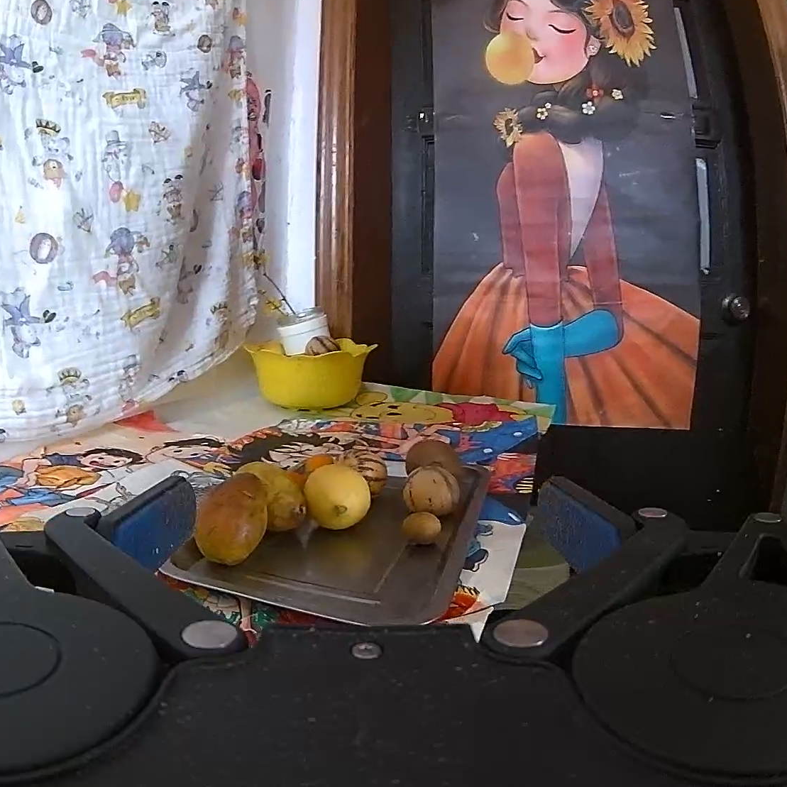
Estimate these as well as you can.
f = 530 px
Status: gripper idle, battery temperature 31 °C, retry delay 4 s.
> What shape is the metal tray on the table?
The tray is a rectangle with rounded corners.
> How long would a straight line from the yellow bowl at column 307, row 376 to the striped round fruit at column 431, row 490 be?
40.7 cm.
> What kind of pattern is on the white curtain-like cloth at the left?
It is printed with small colourful cartoon figures and shapes.
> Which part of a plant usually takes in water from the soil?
The roots
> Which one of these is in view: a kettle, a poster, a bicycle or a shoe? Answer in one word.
Poster
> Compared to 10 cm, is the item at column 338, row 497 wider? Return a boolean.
False
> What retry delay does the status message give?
The retry delay is 4 s.
